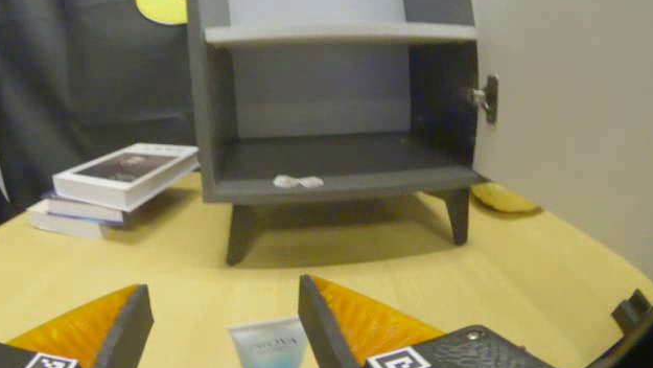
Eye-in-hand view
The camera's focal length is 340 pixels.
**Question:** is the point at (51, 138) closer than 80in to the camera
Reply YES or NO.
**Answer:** YES

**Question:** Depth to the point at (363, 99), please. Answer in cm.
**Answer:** ~67.3cm

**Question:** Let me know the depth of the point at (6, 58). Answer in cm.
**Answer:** ~63.4cm

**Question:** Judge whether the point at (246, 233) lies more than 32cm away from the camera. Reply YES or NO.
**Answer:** YES

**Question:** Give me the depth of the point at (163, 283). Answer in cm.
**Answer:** ~42.1cm

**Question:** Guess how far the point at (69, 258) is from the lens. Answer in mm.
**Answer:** ~425mm

